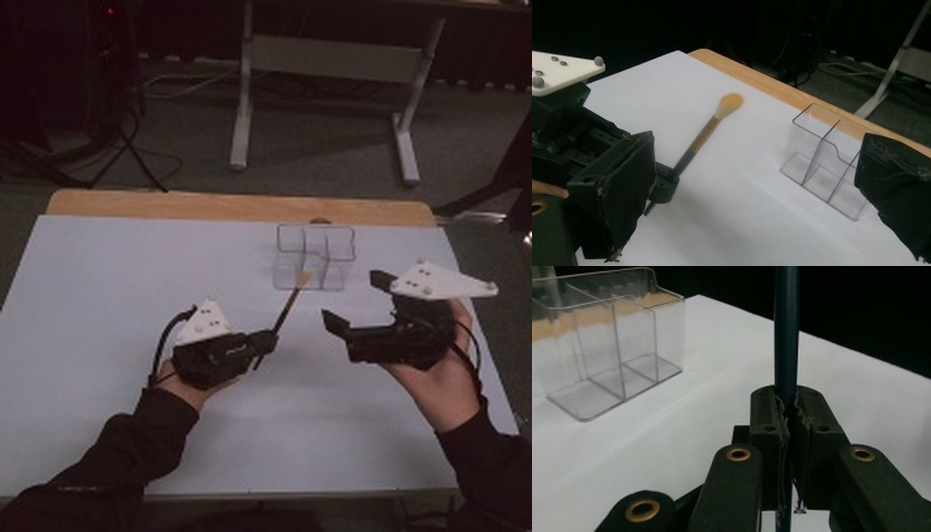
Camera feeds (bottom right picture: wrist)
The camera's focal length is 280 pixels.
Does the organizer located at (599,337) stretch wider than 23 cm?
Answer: No
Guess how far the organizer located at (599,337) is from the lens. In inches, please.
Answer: I'd estimate 8.7 in.
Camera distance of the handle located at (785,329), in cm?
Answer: The depth is 7.9 cm.
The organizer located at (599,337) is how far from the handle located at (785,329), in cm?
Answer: Close to 19.6 cm.
